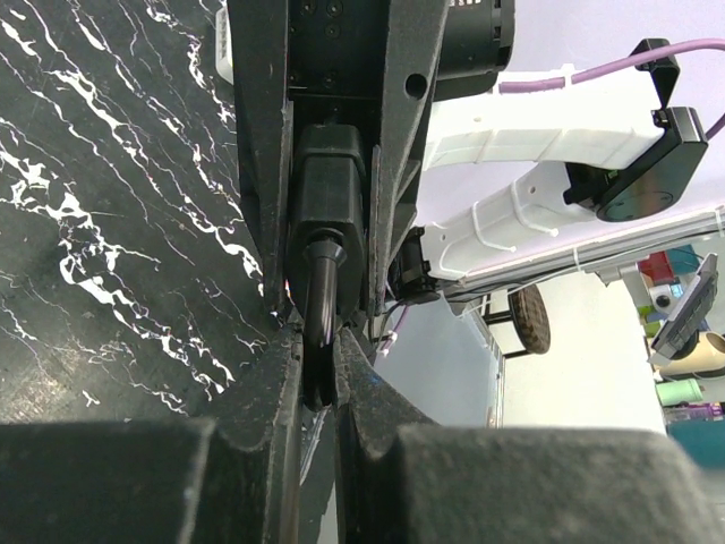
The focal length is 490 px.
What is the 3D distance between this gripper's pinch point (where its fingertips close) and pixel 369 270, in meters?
0.030

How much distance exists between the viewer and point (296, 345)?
4.78 inches

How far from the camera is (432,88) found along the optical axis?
0.179m

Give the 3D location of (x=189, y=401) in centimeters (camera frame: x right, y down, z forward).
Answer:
(-15.2, 11.4, 41.8)

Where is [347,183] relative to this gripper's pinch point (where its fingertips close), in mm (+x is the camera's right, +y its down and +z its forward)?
(9, -48, 11)

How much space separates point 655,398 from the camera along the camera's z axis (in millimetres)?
2383

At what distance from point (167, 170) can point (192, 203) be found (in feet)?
0.129

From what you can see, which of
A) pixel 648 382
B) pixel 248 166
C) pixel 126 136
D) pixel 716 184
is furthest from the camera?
pixel 648 382

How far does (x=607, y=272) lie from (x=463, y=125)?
0.648 metres

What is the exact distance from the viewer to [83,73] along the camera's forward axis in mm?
412

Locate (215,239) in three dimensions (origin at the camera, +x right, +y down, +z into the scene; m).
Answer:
(-0.152, -0.033, 0.497)

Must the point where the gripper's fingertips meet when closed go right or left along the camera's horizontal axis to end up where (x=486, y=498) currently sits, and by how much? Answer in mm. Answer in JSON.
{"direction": "right", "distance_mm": 22}

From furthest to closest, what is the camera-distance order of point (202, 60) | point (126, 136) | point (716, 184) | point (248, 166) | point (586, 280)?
point (586, 280) > point (716, 184) > point (202, 60) > point (126, 136) > point (248, 166)

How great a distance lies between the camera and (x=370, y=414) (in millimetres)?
81

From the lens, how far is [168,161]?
0.469 metres

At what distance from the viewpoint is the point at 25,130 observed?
1.162 feet

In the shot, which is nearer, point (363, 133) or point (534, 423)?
point (363, 133)

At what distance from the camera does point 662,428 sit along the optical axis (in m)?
2.313

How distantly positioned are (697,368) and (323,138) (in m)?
3.044

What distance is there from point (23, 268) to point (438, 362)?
0.686 metres

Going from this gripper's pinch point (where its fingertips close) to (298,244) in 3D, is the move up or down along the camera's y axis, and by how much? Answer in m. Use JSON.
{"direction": "up", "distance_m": 0.028}

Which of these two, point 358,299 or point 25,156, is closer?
point 358,299

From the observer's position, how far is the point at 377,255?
0.548ft

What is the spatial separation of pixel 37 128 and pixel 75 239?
0.092 m

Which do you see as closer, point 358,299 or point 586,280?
point 358,299

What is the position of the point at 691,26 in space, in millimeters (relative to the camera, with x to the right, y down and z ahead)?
(423, -316, 662)

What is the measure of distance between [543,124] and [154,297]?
33.7 centimetres
